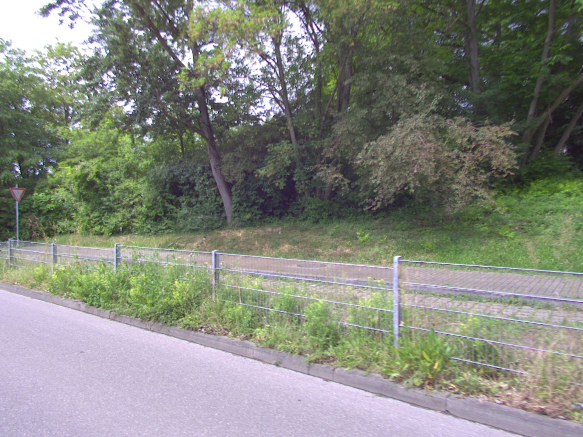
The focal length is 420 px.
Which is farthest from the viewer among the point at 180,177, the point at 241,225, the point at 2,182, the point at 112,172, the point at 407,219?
the point at 2,182

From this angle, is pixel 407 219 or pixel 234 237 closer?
pixel 407 219

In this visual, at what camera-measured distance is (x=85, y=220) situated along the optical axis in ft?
68.8

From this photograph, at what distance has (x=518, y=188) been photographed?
51.2 feet

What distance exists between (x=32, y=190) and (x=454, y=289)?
25.9 meters

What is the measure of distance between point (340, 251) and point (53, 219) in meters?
19.1

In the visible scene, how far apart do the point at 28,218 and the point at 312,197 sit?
1770 centimetres

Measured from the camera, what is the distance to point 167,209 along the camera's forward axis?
1858 centimetres

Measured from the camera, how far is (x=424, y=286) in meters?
7.56

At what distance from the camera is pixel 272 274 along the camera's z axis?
9.69 m

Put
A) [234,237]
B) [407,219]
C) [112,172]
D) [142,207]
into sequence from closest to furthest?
[407,219]
[234,237]
[142,207]
[112,172]

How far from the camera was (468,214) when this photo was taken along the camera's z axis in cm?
1264

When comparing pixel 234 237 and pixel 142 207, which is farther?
pixel 142 207

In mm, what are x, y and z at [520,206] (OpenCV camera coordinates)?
(6499, -337, 12393)

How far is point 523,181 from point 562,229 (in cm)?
606

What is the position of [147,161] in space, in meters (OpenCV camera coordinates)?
(-6.76, -2.59, 18.98)

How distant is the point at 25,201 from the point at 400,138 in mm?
22449

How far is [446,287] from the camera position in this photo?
24.4ft

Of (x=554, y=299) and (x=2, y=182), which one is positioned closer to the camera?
(x=554, y=299)

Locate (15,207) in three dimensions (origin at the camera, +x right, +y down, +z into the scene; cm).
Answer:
(-1601, -63, 2295)

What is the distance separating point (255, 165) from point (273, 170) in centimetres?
180

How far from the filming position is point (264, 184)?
15.6 metres

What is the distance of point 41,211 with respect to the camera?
23760 mm
